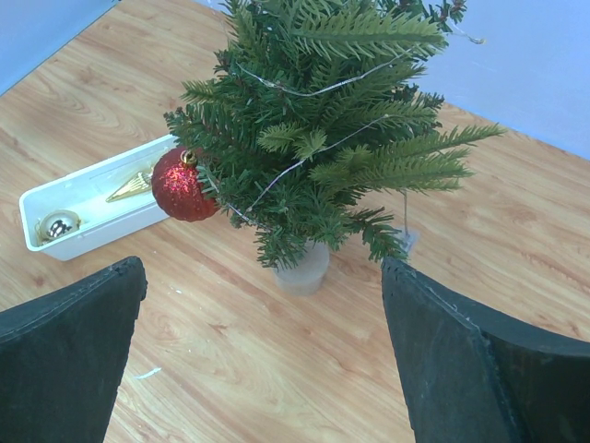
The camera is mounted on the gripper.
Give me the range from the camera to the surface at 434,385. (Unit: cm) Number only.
9.9
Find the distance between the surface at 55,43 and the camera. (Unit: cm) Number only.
80.1
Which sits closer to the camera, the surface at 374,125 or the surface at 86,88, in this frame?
surface at 374,125
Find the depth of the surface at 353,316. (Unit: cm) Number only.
50.4
